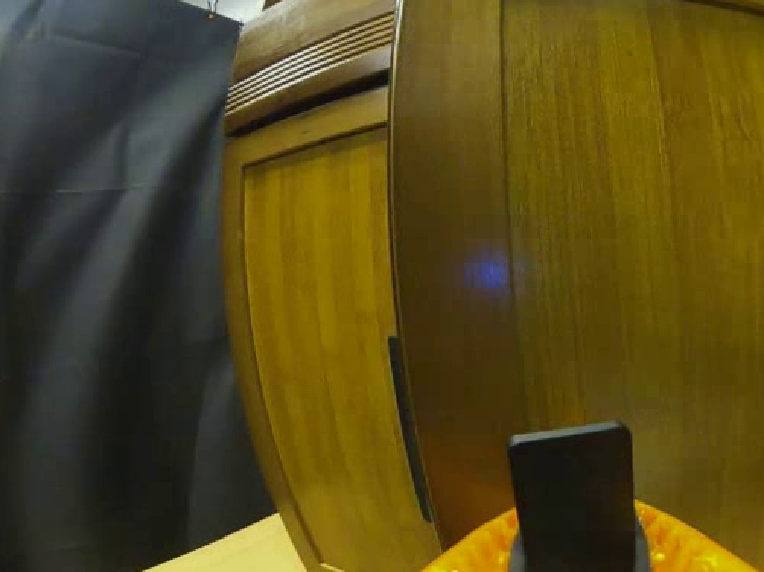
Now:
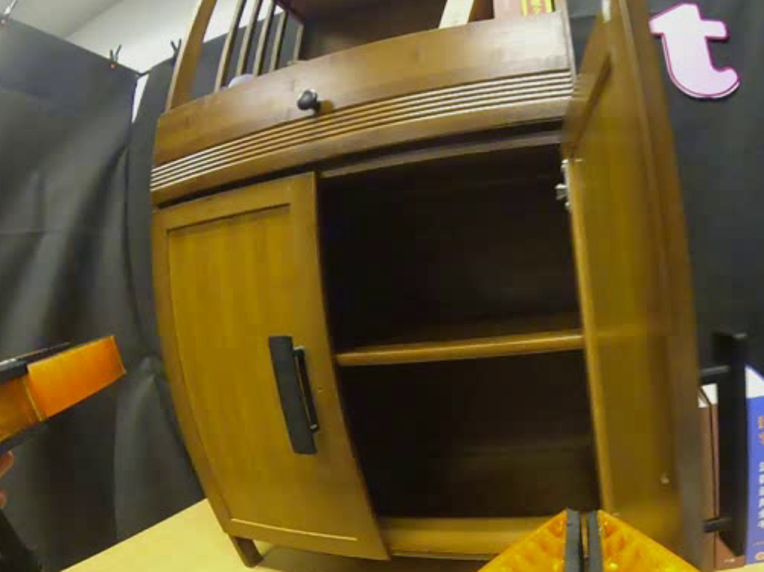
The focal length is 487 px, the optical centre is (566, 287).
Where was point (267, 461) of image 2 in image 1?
[375, 516]
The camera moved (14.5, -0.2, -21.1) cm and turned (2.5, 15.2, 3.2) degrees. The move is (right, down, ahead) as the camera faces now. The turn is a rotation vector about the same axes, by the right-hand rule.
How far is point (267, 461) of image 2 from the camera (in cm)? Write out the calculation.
Match in image 1: (375, 516)
Lens distortion: too large to triangulate
Depth ~ 50.2 cm
